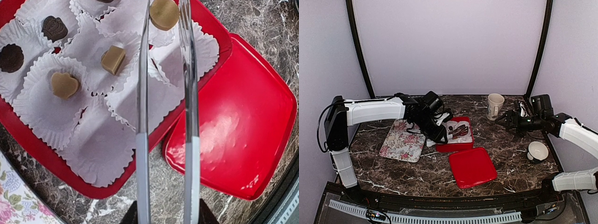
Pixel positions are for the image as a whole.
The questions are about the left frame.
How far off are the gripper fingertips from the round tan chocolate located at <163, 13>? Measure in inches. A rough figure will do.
5 inches
